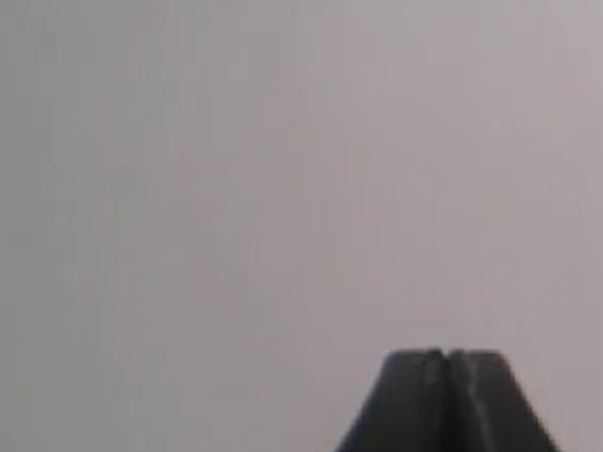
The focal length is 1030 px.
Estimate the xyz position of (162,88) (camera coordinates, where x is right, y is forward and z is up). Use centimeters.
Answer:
(-8.9, 68.0, 8.9)

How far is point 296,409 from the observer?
0.685 metres

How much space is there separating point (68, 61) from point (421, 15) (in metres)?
0.229

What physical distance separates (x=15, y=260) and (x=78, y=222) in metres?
0.044

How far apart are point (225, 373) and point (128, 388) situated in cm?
6.0

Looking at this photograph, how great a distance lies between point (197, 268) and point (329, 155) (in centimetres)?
11.2

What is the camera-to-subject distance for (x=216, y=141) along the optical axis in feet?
2.234

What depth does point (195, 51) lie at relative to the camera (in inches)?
26.68

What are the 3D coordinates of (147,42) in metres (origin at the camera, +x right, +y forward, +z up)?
(-0.098, 0.678, 0.118)

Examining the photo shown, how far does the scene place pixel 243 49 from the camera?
2.220 feet

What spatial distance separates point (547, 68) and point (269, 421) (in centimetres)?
29.5

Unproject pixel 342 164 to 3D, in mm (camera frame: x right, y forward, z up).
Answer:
(27, 679, 41)

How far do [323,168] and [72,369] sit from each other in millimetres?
202

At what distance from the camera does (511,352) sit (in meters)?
0.681

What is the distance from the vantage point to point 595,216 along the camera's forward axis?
67.6 cm

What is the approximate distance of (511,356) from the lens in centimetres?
68.1

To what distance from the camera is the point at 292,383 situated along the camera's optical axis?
68.5cm

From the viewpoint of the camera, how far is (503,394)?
10.4cm
